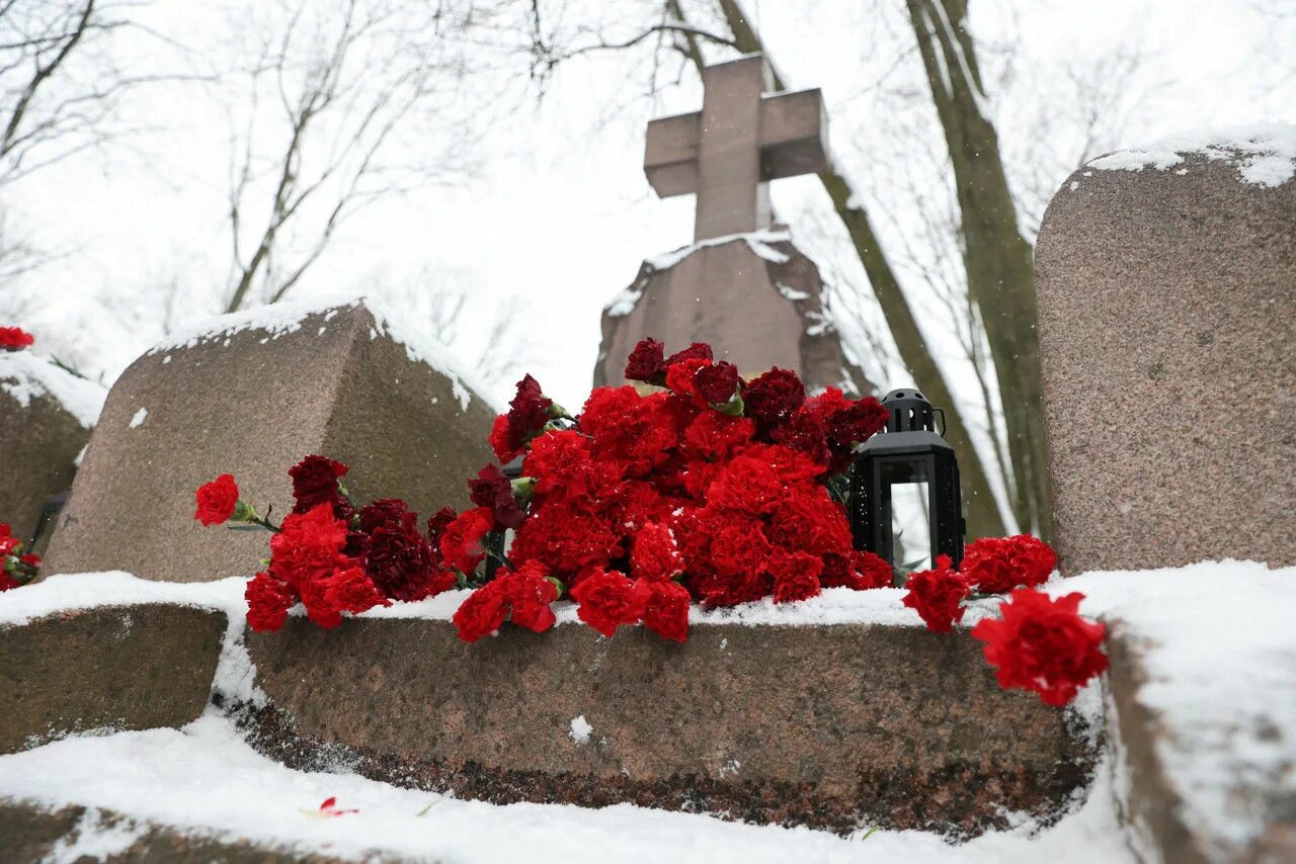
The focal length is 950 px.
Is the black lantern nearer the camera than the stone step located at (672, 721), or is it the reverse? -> stone step
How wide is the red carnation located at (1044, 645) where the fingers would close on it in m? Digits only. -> 0.077
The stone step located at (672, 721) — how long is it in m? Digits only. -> 0.625
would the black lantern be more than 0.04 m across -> Yes
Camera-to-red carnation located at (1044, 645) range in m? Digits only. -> 0.549
